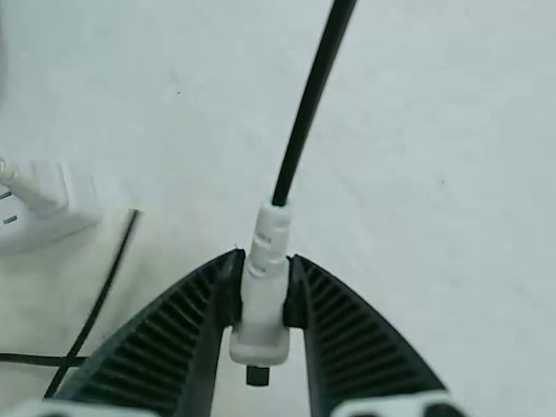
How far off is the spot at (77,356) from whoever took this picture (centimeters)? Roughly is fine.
The depth is 21 centimeters.
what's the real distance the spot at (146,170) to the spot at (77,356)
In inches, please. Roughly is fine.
Estimated: 3 inches.
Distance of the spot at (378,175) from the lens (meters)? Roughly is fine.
Roughly 0.19 meters from the viewpoint.
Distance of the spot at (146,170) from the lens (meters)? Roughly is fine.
About 0.22 meters from the camera.
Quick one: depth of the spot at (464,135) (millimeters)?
The spot at (464,135) sits about 190 millimeters away.
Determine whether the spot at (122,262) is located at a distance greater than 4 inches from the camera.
Yes.
